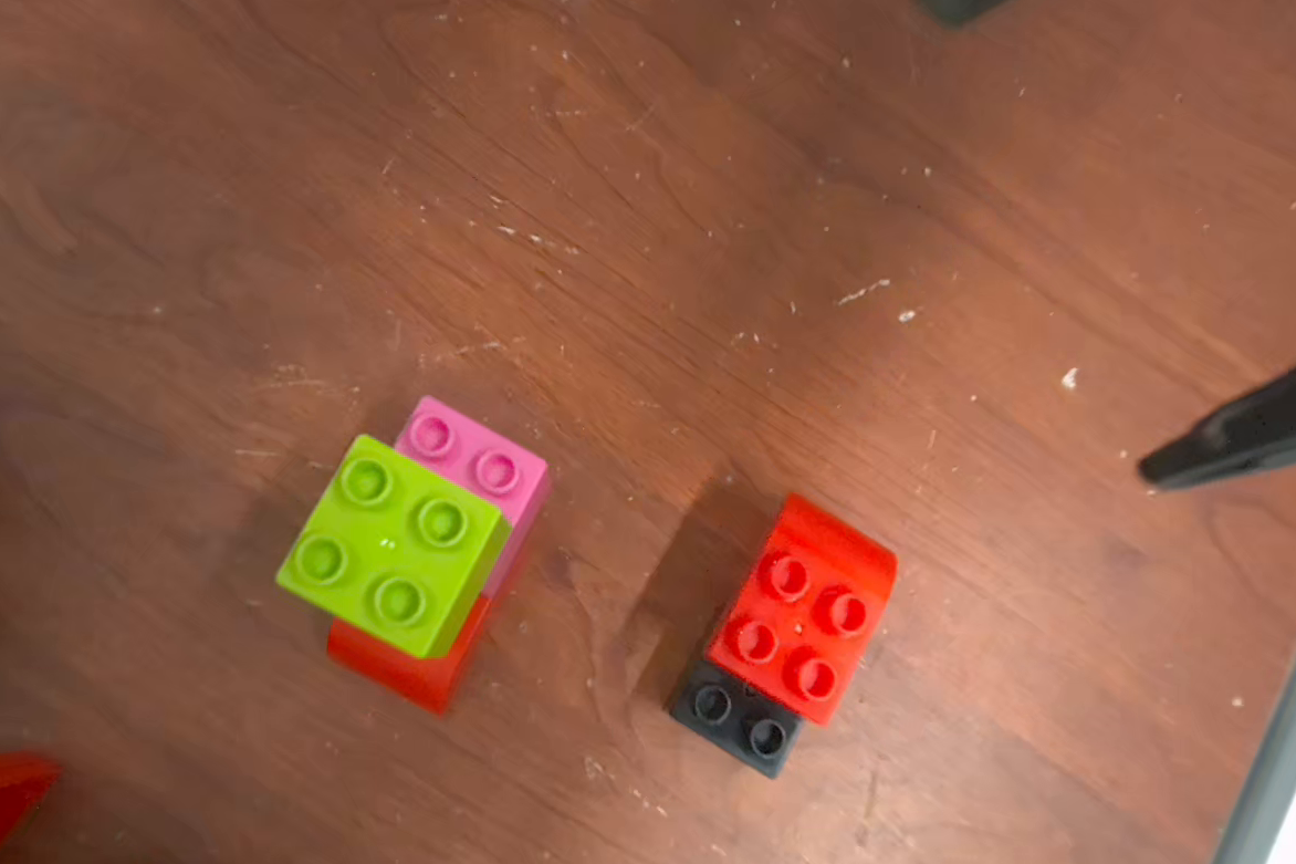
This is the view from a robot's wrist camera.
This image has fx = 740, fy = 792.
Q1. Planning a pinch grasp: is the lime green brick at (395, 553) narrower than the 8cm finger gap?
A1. yes

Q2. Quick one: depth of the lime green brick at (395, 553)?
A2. ~14.7cm

